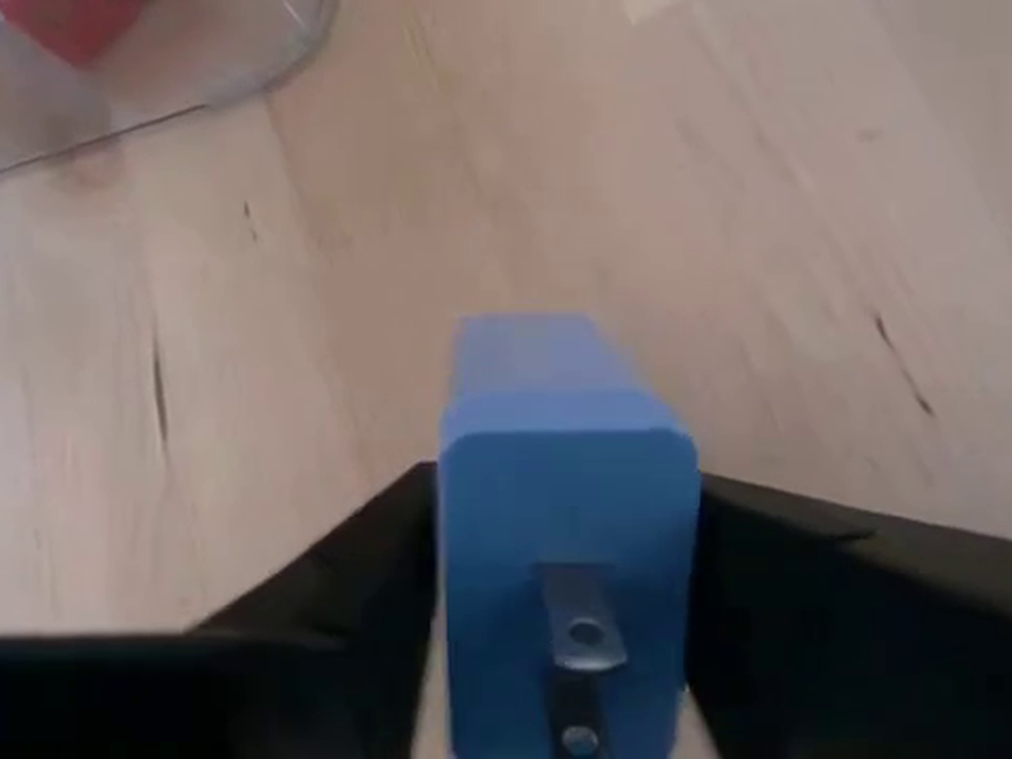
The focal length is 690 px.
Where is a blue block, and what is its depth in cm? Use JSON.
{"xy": [568, 460], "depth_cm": 7.3}
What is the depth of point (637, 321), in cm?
15.1
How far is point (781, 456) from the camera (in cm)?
13.8
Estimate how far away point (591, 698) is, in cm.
6.7
